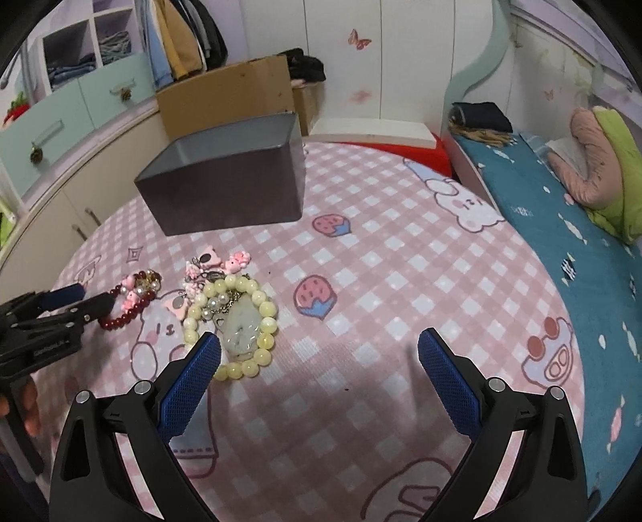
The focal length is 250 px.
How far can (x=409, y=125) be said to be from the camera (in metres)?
1.16

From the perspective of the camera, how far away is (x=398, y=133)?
1.07m

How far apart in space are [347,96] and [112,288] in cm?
146.4

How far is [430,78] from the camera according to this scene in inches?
38.28

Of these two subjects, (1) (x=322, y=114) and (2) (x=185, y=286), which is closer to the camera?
(2) (x=185, y=286)

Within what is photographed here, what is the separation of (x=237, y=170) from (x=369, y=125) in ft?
4.15

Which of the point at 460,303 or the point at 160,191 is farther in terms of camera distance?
the point at 160,191

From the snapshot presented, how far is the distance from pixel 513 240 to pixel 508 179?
0.88 metres

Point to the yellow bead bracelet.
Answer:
(268, 325)

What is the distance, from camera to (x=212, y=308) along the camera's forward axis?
153 mm

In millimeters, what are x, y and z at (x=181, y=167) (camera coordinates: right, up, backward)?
(-103, 76, -158)

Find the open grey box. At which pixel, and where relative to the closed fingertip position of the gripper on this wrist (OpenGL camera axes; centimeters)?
[225,189], offset (-7.2, 9.7, -4.8)

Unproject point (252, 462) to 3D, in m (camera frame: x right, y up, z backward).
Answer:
(-0.032, -0.099, -0.095)

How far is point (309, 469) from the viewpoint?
91mm

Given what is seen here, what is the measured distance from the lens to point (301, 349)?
135 millimetres

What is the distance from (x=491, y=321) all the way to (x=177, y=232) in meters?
0.27

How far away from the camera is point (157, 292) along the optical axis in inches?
6.76

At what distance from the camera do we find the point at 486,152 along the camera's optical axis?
869 millimetres
